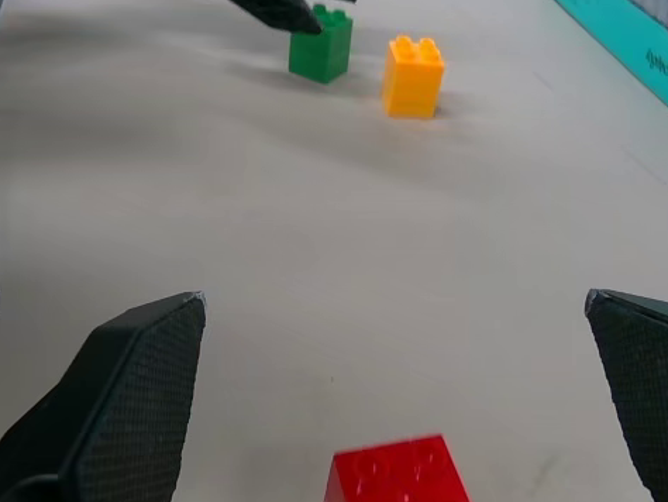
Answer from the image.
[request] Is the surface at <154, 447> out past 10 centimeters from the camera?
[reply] no
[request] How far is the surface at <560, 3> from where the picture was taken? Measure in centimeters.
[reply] 53.2
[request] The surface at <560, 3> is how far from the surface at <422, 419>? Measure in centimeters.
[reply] 49.6
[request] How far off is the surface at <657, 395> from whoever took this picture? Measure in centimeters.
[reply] 7.9
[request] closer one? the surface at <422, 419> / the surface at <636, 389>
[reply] surface at <636, 389>
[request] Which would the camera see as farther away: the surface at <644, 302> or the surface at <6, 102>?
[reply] surface at <6, 102>
